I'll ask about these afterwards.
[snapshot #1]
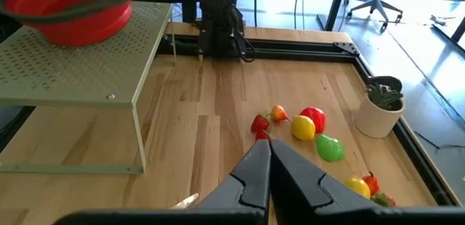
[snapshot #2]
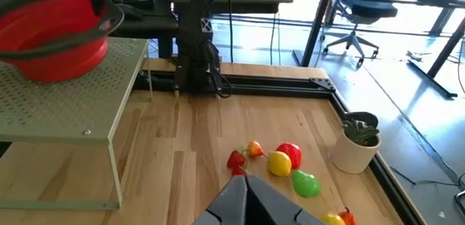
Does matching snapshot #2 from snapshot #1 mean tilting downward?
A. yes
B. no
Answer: B. no
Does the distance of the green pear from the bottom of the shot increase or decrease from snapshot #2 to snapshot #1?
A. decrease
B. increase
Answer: B. increase
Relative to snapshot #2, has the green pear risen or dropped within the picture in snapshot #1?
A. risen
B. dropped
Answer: A. risen
